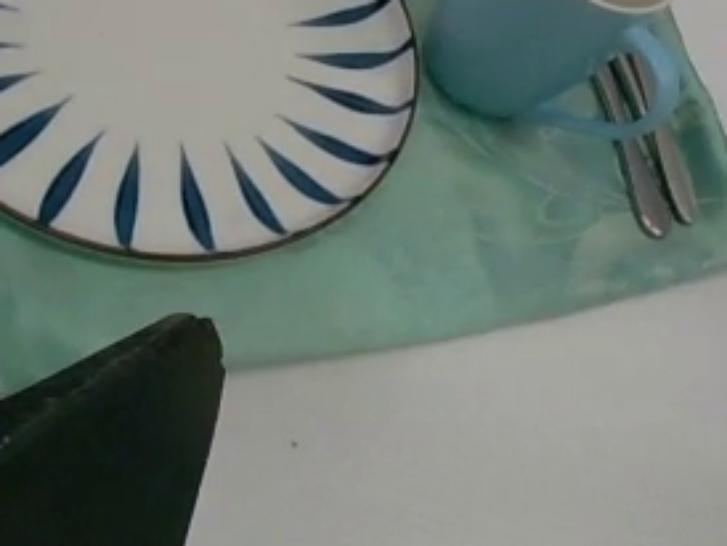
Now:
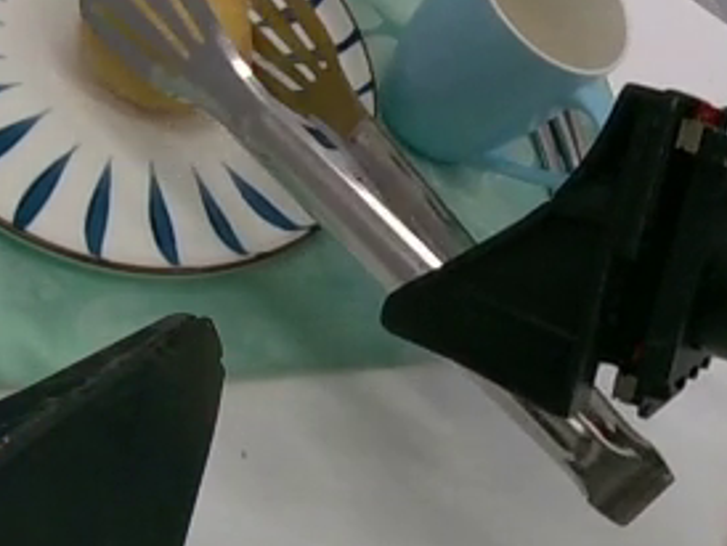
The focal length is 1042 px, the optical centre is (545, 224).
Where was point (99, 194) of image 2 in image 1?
[128, 181]
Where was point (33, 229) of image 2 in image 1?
[58, 223]
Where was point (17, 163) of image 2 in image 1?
[39, 155]
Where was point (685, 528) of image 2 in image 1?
out of view
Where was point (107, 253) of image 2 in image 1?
[138, 242]
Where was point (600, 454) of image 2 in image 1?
moved
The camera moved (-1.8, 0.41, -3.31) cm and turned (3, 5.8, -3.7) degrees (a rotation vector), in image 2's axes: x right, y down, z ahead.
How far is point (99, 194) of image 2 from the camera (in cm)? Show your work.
In image 1: (128, 181)
Lens distortion: small
Without the rotation = (128, 181) rotated by (-3, -5.8, 3.7) degrees = (3, 203)
Parallax in x = 3 − 99 = -96 px
Pixels from centre = 3 − 545 = -542 px
Depth = (focal length × move right − pixels from centre × move ahead) / parallax = (1042 × (-1.8) − (-542) × (-3.31)) / (-96) = (-1875.6 − 1794.02) / (-96) = -3669.62 / (-96) = 38.2 cm
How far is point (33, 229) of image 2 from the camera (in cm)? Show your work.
In image 1: (58, 223)
Lens distortion: small
Without the rotation = (58, 223) rotated by (-3, -5.8, 3.7) degrees = (-78, 242)
Parallax in x = -78 − 33 = -111 px
Pixels from centre = -78 − 545 = -623 px
Depth = (focal length × move right − pixels from centre × move ahead) / parallax = (1042 × (-1.8) − (-623) × (-3.31)) / (-111) = (-1875.6 − 2062.13) / (-111) = -3937.73 / (-111) = 35.5 cm
